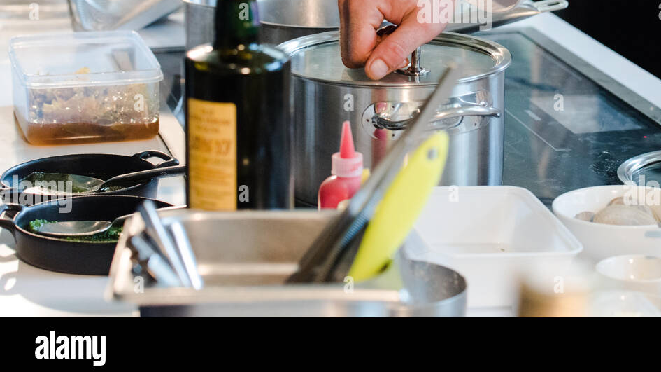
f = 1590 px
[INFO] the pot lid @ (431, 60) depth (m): 1.7
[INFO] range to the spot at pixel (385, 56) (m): 1.6
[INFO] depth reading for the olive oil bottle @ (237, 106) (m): 1.3
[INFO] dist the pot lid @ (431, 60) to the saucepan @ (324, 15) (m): 0.4
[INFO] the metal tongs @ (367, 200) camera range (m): 1.2
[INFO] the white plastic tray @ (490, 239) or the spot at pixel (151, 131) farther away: spot at pixel (151, 131)
